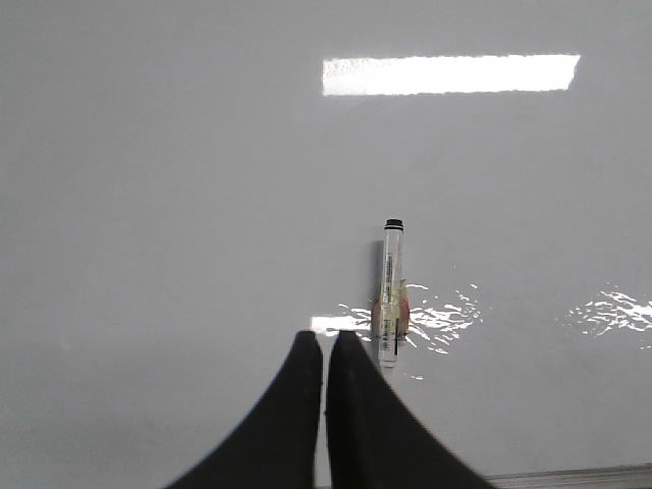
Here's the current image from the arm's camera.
For this image, determine the depth of the marker at (389, 295).
A: 8.0 inches
B: 15.6 inches
-> B
Does the marker at (389, 295) appear on the left or right relative to the tool tip?
A: right
B: left
-> A
